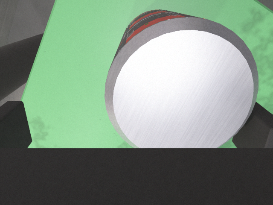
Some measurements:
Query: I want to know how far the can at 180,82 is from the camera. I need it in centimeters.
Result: 8.5 centimeters.
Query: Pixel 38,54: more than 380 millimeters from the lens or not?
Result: no
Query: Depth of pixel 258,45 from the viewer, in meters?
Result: Maybe 0.198 meters.
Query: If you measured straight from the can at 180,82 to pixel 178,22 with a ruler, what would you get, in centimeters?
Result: roughly 2.3 centimeters
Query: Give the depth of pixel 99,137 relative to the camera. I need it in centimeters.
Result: Roughly 24.1 centimeters from the viewpoint.
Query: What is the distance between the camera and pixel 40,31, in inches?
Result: 31.2 inches or so.
